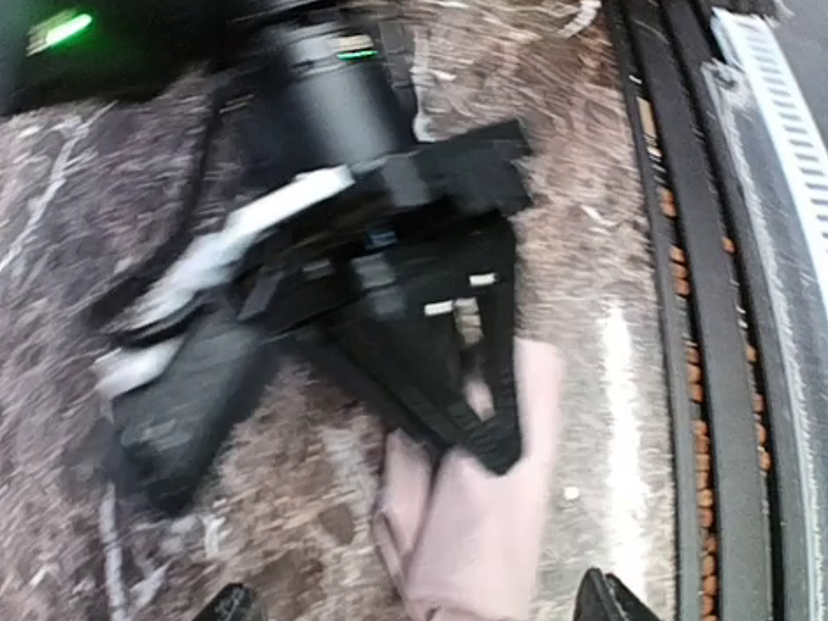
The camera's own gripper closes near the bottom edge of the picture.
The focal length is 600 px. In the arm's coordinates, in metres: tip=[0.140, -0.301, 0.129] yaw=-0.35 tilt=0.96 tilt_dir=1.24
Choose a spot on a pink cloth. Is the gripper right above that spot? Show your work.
Pink cloth: pixel (460, 530)
Going straight down, the gripper lands at: (432, 613)
Error right in the picture ≈ 0.010 m
Error up in the picture ≈ 0.027 m
Picture right, in the arm's axes = (cos(yaw), sin(yaw)) = (cos(-0.35), sin(-0.35)) = (0.939, -0.343)
Picture up, in the arm's axes = (-sin(yaw), cos(yaw)) = (0.343, 0.939)
Move = error right · picture right + error up · picture up = 0.010 · (0.939, -0.343) + 0.027 · (0.343, 0.939) = (0.019, 0.022) m
New position = tip + move = (0.140, -0.301) + (0.019, 0.022) = (0.159, -0.279) m
Length of the move = √(0.019² + 0.022²) = 0.029 m
Lined up (within 0.02 m)? 0.029 ≥ 0.02, so no
